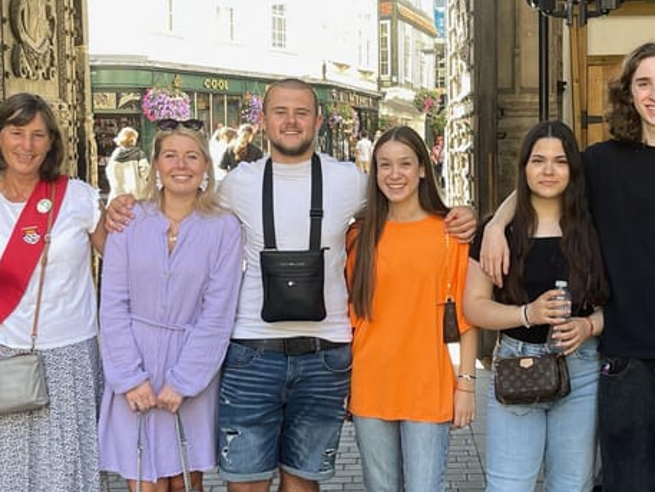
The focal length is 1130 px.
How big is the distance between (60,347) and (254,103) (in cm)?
3285

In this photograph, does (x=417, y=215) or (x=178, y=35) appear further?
(x=178, y=35)

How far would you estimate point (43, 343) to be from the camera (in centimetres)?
390

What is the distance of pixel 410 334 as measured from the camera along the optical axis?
149 inches

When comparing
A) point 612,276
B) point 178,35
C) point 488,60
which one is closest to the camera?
point 612,276

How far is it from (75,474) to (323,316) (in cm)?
102

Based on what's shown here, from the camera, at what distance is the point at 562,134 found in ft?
12.1

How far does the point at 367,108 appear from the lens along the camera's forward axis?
4756 cm

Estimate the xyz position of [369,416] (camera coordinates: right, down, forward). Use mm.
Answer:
(142, 578, 3835)

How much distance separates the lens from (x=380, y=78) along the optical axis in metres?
53.2

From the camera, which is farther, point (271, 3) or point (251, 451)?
point (271, 3)

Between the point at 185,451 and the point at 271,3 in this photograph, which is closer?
the point at 185,451

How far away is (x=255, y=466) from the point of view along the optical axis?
3919 mm

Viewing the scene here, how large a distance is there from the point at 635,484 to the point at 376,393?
908 millimetres

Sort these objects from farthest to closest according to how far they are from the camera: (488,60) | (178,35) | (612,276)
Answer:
1. (178,35)
2. (488,60)
3. (612,276)

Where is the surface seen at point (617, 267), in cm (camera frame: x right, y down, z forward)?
(94, 7, 363)

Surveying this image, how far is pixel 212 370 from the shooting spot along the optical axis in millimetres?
3817

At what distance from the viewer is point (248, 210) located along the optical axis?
3.94m

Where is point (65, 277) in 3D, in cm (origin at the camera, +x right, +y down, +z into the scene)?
(-89, 11, 393)

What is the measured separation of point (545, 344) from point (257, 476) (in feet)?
3.64

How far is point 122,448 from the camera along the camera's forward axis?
3.89 m

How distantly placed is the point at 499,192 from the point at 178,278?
5.85 m

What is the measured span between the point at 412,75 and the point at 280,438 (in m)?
57.1
